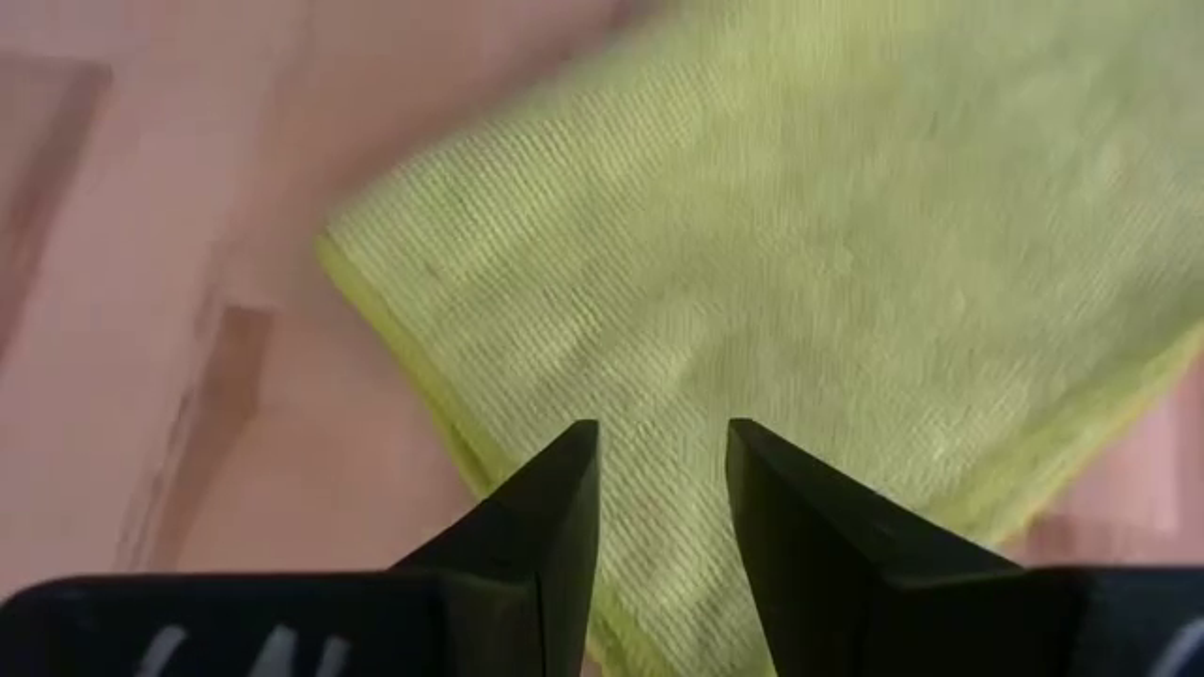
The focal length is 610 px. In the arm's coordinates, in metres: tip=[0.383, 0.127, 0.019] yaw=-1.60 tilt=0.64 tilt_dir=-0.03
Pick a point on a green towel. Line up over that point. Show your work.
Green towel: at (830, 222)
Spot straight below the gripper: (651, 454)
Error right in the image ≈ 0.044 m
Error up in the image ≈ 0.056 m
Image right, in the arm's axes = (cos(yaw), sin(yaw)) = (cos(-1.60), sin(-1.60)) = (-0.029, -1.000)
Image up, in the arm's axes = (-sin(yaw), cos(yaw)) = (1.000, -0.029)
Move = error right × image right + error up × image up = 0.044 × (-0.029, -1.000) + 0.056 × (1.000, -0.029) = (0.055, -0.046) m
Goal = tip + move = (0.383, 0.127) + (0.055, -0.046) = (0.438, 0.081) m
Distance to move = √(0.055² + (-0.046)²) = 0.072 m
Lined up already (within 0.02 m)? 0.072 ≥ 0.02, so no
